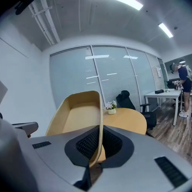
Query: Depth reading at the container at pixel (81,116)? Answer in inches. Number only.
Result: 5.9
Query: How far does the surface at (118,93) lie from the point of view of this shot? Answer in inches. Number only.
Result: 48.9
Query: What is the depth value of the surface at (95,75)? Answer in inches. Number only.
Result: 46.4
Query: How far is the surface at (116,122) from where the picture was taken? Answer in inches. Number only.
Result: 21.2
